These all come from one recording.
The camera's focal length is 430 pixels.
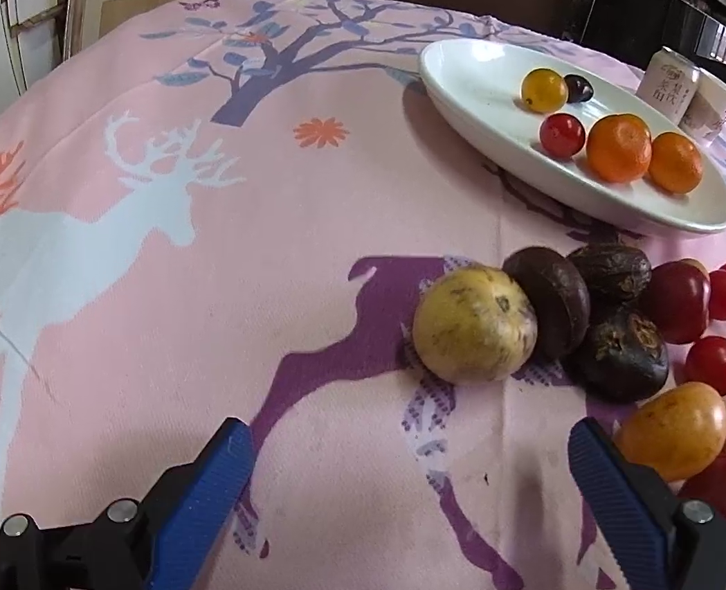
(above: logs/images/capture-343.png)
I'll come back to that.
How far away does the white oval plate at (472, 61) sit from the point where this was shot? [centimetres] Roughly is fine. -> 31
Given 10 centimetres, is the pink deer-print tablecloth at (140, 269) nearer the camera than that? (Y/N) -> N
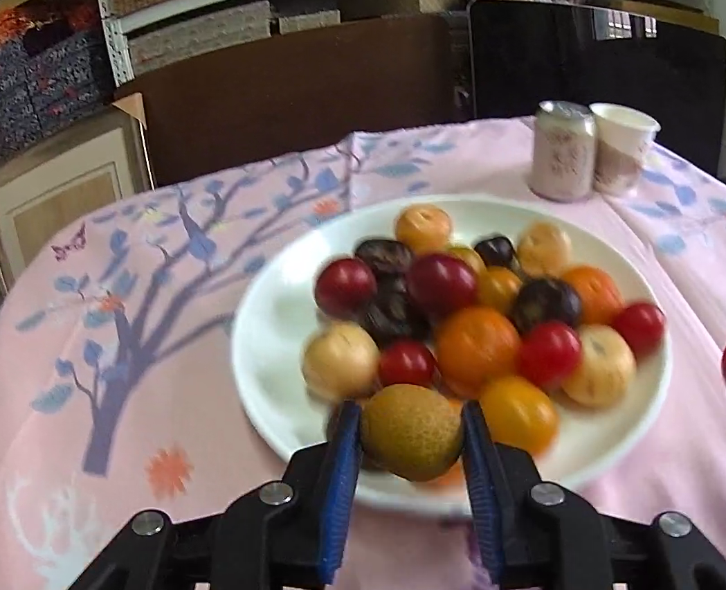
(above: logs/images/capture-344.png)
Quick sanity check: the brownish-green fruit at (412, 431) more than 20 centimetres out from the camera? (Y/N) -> N
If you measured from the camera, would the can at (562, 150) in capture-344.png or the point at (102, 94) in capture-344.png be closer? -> can at (562, 150) in capture-344.png
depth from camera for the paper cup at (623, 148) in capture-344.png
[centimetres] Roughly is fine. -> 34
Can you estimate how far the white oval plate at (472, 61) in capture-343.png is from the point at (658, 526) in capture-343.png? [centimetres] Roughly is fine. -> 35
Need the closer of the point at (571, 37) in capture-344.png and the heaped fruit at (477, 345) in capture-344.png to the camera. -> heaped fruit at (477, 345) in capture-344.png
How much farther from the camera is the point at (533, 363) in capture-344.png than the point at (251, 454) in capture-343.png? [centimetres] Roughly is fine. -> 7
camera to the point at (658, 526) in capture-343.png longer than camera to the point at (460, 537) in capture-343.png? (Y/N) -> N
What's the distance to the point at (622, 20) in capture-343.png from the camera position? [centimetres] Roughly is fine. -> 80
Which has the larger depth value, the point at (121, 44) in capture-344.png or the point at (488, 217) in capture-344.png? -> point at (121, 44) in capture-344.png
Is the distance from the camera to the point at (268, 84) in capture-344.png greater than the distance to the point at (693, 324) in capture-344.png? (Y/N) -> Y
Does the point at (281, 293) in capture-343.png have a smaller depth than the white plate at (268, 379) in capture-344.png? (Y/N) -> Y
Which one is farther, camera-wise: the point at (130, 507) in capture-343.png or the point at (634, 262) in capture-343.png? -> point at (634, 262) in capture-343.png
